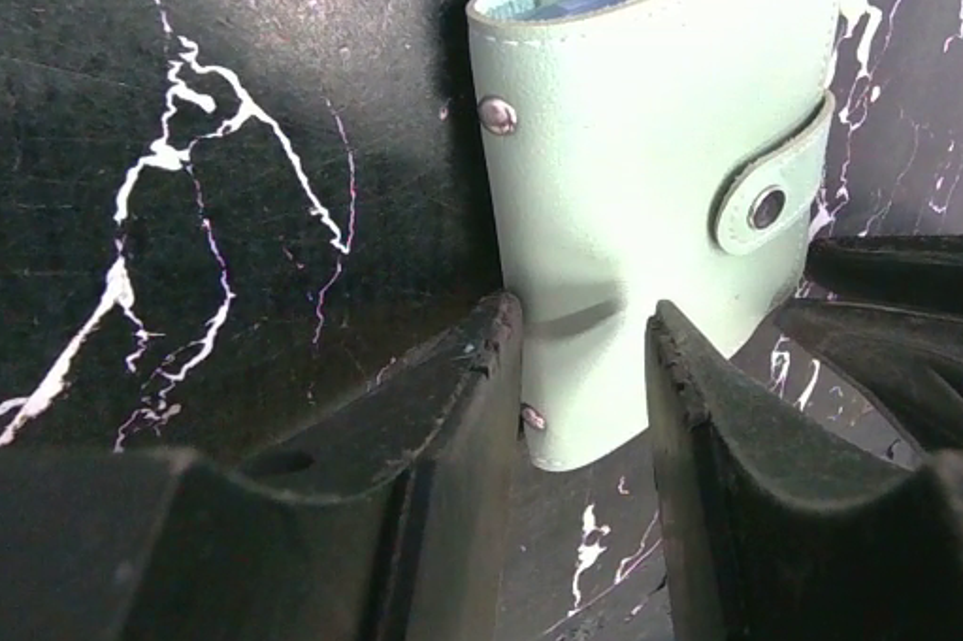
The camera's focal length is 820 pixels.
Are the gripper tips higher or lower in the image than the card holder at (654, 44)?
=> Lower
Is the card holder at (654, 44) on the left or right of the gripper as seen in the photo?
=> Right
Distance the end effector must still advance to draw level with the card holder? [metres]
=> 0.019 m
